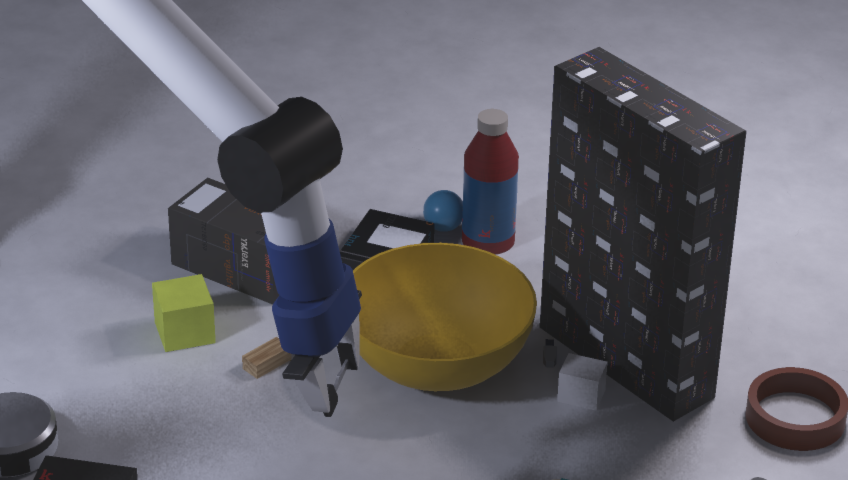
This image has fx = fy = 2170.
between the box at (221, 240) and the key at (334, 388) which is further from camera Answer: The box
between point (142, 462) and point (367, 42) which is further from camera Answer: Point (367, 42)
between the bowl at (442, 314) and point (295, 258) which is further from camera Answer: The bowl at (442, 314)
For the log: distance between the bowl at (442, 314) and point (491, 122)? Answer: 20 centimetres
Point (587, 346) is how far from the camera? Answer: 206 centimetres
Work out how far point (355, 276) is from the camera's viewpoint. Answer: 206 centimetres
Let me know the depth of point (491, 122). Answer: 213 centimetres
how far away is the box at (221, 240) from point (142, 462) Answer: 28 centimetres
